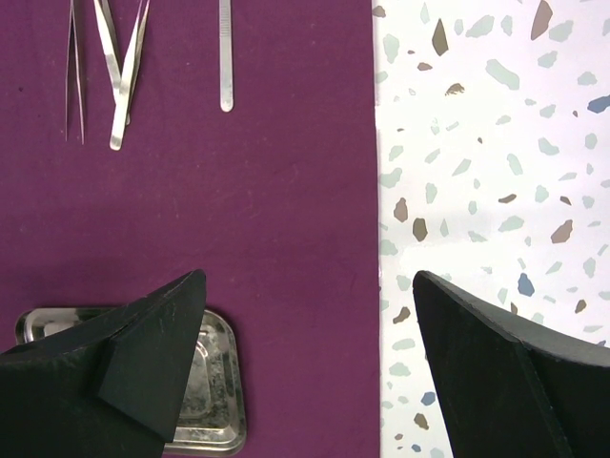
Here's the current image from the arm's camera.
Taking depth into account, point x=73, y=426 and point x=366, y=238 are 28.0cm apart.
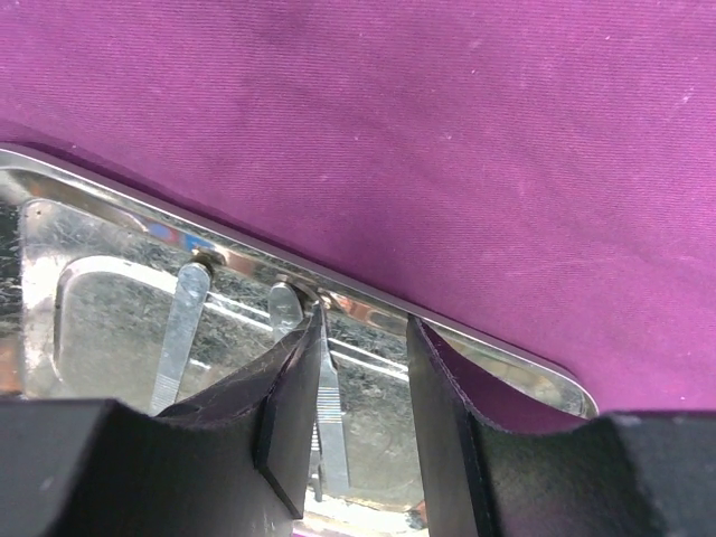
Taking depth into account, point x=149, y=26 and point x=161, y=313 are 9.7cm apart.
